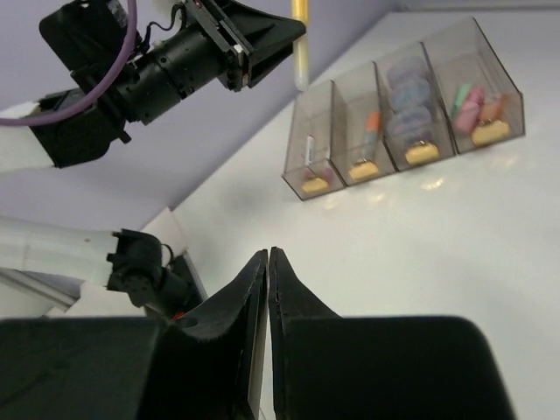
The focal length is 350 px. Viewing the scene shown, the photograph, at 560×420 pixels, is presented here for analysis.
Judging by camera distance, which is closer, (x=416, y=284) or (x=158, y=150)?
(x=416, y=284)

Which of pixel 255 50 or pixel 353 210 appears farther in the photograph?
pixel 353 210

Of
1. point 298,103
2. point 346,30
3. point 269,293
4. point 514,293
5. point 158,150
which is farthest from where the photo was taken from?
point 346,30

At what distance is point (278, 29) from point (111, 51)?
0.553ft

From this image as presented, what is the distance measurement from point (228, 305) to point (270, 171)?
22.88 inches

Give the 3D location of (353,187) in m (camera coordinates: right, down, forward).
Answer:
(0.107, -0.037, 0.518)

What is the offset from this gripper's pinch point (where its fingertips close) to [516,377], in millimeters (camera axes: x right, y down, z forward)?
(200, 118, 134)

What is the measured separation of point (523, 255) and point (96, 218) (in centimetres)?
75.3

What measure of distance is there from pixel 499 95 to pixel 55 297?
879 millimetres

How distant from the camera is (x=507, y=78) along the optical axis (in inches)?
16.21

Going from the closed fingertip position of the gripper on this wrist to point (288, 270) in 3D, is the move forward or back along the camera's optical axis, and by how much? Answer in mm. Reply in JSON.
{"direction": "back", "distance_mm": 33}

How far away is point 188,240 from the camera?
0.66 m

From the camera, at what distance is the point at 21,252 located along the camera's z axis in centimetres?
41.7

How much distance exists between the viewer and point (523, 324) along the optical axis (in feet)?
0.99

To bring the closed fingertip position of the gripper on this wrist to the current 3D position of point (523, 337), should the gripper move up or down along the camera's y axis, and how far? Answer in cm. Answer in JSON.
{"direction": "down", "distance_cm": 8.9}

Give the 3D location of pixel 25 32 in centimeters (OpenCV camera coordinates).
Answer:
(-40.7, -28.5, 54.4)

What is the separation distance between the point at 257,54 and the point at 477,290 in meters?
0.32

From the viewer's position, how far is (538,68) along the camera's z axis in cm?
47.0

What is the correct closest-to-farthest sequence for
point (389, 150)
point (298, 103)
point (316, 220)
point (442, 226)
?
point (442, 226) < point (389, 150) < point (316, 220) < point (298, 103)

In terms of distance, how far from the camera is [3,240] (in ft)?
1.33

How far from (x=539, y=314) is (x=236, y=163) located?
586 millimetres

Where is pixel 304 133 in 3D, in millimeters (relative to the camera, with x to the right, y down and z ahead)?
(43, -146, 639)

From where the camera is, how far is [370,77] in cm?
61.8

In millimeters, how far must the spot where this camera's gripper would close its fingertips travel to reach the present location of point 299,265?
337

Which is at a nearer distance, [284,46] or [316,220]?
[284,46]

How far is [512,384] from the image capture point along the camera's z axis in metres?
0.28

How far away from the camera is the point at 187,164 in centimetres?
77.6
